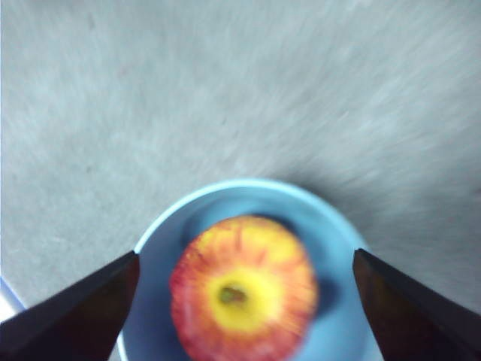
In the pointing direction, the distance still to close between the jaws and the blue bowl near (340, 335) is 0.031m.
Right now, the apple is 0.032m from the gripper tips.
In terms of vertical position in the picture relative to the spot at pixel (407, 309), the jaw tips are further up.
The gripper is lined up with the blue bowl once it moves 0.047m right and 0.066m down.
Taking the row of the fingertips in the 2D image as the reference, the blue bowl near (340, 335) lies below it.
